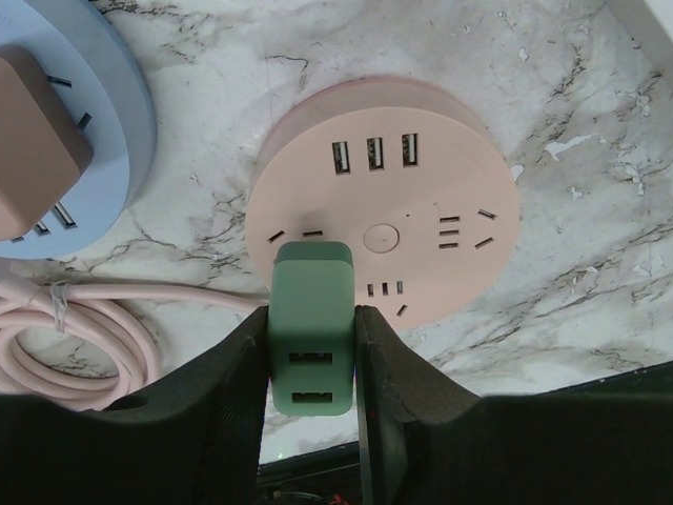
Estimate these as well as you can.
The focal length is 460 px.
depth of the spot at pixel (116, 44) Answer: Its depth is about 156 mm.
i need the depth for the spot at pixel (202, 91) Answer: Maybe 173 mm.
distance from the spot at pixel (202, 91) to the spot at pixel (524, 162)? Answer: 134 mm
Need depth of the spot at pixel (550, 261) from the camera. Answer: It's roughly 227 mm from the lens.
